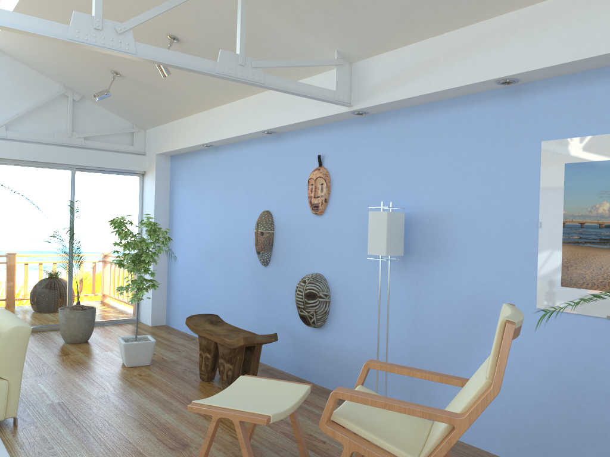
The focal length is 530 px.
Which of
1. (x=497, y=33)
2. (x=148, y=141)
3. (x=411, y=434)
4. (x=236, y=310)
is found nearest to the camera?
(x=411, y=434)

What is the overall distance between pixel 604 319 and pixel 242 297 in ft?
11.4

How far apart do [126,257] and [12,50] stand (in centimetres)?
297

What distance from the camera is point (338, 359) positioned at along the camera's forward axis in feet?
14.0

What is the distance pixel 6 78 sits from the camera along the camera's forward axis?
603 cm

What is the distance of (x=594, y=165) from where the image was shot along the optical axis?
274cm

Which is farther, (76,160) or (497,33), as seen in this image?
(76,160)

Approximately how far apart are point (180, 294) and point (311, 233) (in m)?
2.65

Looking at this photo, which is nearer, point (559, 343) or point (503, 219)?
point (559, 343)

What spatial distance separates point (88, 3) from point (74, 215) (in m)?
2.93

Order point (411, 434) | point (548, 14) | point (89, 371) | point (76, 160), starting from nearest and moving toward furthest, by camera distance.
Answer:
point (411, 434) → point (548, 14) → point (89, 371) → point (76, 160)

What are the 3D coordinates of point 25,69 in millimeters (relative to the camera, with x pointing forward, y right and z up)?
(6148, -3248, 1848)

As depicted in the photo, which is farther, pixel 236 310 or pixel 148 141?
pixel 148 141

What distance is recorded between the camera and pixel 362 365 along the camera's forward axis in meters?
4.04

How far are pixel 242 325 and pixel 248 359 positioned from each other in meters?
1.18

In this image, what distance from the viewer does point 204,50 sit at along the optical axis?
4439 mm

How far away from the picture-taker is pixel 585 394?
9.05 feet

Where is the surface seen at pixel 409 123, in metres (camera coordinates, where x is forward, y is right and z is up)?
(3.73, 0.74, 0.74)

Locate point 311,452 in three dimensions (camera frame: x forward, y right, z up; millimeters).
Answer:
(3114, 40, -1322)

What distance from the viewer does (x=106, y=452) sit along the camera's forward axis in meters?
3.03

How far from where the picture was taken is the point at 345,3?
10.8ft

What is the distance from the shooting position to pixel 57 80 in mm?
6263

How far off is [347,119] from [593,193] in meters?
2.00
